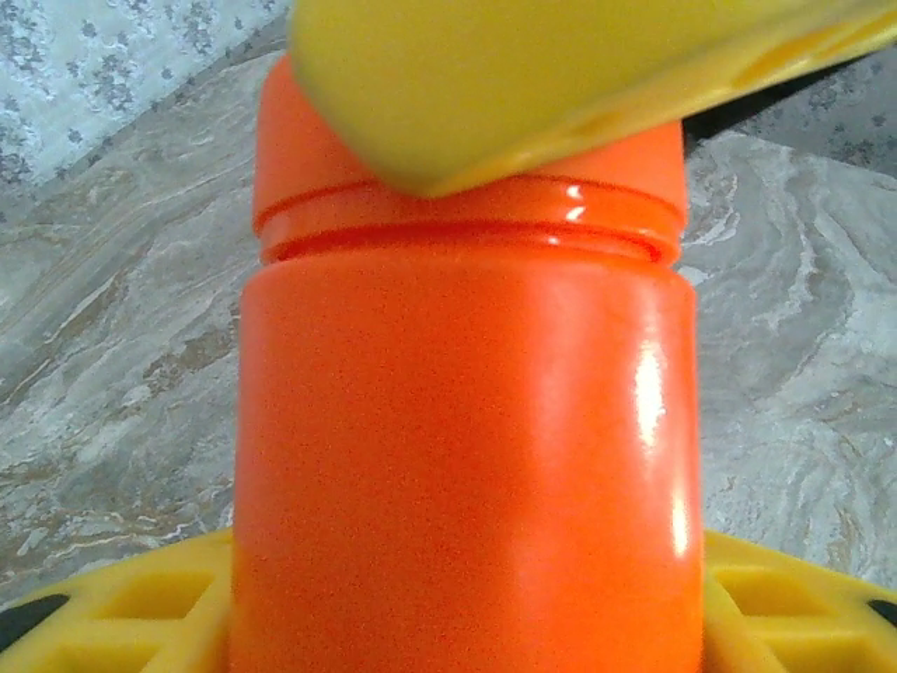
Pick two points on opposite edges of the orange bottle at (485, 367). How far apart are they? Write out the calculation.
Real size ≈ 4.9 cm
Edges: (241, 367), (694, 367)
Size in the image = 694 - 241 = 453 px
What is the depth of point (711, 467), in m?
0.340
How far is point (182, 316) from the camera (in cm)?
38.4
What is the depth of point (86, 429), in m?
0.332
